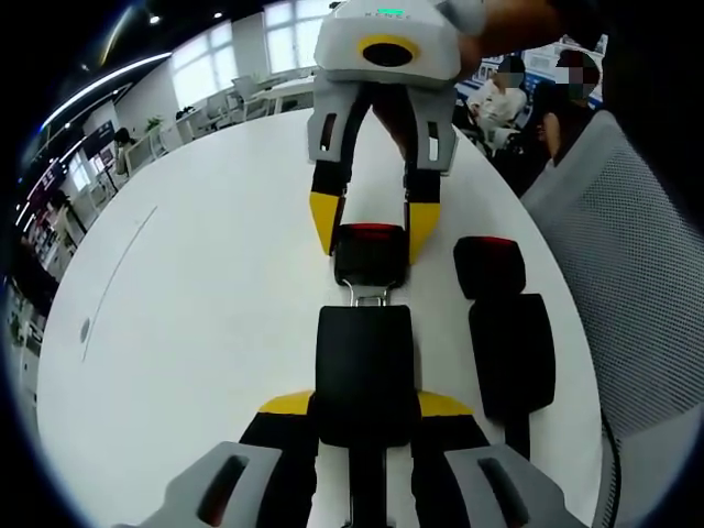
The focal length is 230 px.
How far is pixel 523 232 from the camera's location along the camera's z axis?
20.6 centimetres

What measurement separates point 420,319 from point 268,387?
113 millimetres

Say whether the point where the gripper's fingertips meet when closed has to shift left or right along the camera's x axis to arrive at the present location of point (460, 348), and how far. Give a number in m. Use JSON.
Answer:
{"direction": "right", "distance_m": 0.061}

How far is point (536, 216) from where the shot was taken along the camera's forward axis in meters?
0.228

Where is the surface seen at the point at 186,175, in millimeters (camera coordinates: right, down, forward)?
(-357, -212, 336)

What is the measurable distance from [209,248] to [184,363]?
0.405 ft

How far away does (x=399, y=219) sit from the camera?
0.216m

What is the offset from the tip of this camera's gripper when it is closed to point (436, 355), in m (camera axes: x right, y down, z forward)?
(0.044, -0.009, 0.028)

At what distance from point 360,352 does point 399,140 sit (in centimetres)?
15.9

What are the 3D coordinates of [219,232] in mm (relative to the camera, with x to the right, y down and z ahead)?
(-159, -53, 219)

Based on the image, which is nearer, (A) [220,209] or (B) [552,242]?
(B) [552,242]

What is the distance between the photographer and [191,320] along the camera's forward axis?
0.525ft

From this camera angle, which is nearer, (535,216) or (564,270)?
(564,270)

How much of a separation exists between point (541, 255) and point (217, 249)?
33.1cm

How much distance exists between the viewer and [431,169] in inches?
5.57

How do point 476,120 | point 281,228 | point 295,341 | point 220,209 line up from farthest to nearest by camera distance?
point 476,120, point 220,209, point 281,228, point 295,341

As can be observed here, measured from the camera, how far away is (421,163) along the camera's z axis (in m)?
0.139

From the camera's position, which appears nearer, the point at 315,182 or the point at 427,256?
the point at 315,182

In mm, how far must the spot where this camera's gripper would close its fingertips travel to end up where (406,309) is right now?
48

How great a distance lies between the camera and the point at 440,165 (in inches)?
5.47

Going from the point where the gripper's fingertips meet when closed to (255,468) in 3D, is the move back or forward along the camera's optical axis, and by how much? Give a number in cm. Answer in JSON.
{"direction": "back", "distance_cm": 7.0}

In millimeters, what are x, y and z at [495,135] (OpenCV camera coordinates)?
(547, -604, 728)

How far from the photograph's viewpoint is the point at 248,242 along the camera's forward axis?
20.7 centimetres

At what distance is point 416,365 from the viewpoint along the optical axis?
140 mm

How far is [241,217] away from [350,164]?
0.147 metres

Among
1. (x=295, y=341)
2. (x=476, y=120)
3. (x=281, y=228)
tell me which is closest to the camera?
(x=295, y=341)

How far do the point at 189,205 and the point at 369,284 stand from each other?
0.987ft
